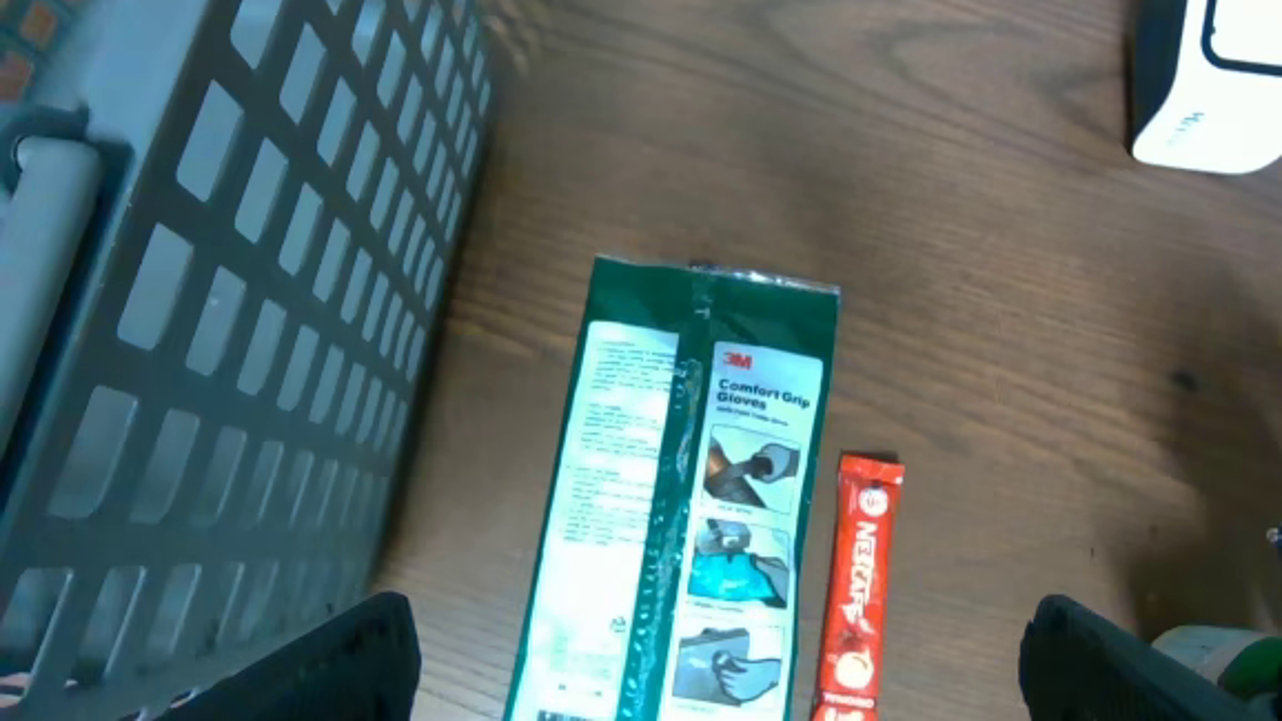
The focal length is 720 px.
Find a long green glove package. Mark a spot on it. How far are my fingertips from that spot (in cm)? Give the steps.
Where the fingertips would meet: at (707, 634), depth ~ 9.5 cm
Long green glove package: at (653, 675), depth ~ 34.2 cm
Forward = object depth - fingertip depth = 34.2 - 9.5 = 24.7 cm
Right of the fingertips ~ -2.8 cm
Down from the fingertips ~ 10.7 cm
Total distance = sqrt(forward**2 + right**2 + down**2) = sqrt(24.7**2 + (-2.8)**2 + 10.7**2) = 27.1 cm
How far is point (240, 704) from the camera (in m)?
0.066
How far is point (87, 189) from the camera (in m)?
0.131
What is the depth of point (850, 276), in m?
0.415
